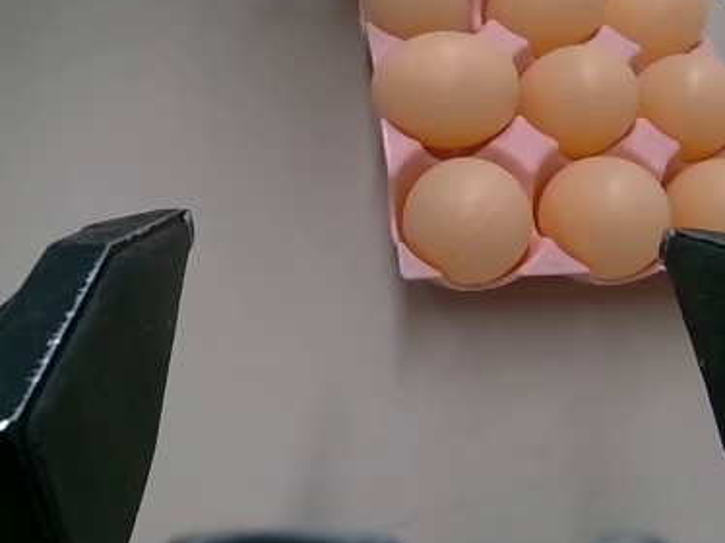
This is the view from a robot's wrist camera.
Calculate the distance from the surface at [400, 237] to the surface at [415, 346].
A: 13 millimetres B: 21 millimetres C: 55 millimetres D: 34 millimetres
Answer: D
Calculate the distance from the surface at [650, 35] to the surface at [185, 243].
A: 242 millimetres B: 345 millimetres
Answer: A
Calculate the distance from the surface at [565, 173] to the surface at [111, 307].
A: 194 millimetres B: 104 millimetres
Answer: A
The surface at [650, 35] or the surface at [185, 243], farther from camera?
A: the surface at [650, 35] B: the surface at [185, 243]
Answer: A
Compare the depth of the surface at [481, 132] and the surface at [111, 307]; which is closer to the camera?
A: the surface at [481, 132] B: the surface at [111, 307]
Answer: B
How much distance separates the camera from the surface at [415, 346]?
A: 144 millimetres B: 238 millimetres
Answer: B
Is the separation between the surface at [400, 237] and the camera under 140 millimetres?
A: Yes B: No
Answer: B
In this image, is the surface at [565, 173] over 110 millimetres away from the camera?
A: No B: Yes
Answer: B
